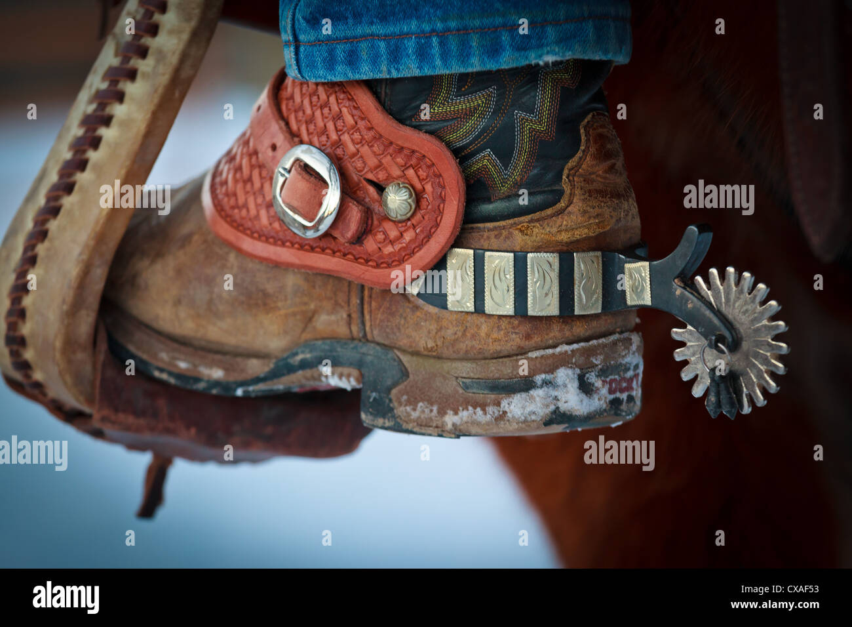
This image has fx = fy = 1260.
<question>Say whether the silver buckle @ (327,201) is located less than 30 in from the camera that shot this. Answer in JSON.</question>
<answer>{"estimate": true}</answer>
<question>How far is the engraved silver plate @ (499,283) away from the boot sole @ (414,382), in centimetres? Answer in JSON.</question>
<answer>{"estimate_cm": 5.0}</answer>
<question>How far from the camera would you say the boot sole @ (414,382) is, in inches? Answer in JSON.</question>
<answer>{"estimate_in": 17.9}</answer>
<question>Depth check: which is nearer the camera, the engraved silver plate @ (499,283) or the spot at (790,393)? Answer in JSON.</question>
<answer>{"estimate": "engraved silver plate @ (499,283)"}</answer>
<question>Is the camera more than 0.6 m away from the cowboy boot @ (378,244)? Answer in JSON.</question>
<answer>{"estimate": false}</answer>
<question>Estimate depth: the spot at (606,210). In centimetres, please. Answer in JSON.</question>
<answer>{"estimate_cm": 43.9}</answer>
